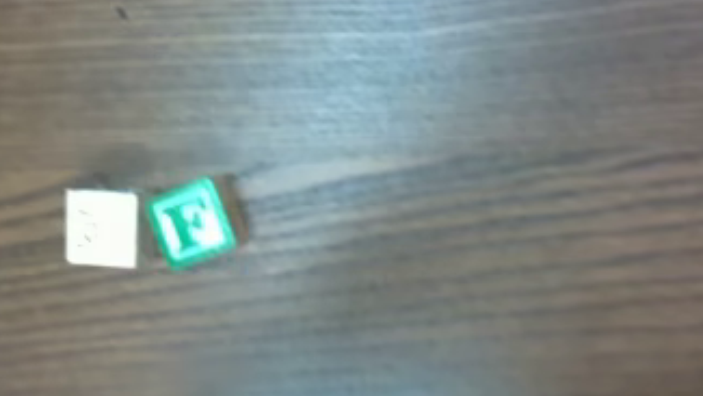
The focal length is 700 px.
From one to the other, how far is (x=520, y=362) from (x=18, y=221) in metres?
0.230

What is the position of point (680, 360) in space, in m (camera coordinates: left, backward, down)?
(-0.132, -0.305, 0.067)

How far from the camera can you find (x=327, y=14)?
0.975ft

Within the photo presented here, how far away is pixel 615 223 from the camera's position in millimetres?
302

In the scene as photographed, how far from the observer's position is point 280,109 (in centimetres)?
30.0

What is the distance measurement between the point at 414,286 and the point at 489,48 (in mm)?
102

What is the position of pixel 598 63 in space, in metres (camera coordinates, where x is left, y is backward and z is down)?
(-0.095, -0.298, -0.052)

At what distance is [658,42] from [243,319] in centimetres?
20.1

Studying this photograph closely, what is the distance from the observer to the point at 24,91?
0.299m

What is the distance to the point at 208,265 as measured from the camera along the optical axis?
30.4cm

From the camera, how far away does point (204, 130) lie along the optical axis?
30.0 centimetres

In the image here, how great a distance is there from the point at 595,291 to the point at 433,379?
7.5 cm

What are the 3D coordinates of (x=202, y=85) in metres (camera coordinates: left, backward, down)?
(0.065, -0.299, -0.048)

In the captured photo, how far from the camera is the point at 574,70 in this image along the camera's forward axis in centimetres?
29.8

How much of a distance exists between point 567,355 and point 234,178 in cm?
15.9

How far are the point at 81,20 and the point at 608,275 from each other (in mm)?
247

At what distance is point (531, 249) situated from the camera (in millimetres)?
303

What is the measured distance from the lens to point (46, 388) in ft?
1.012
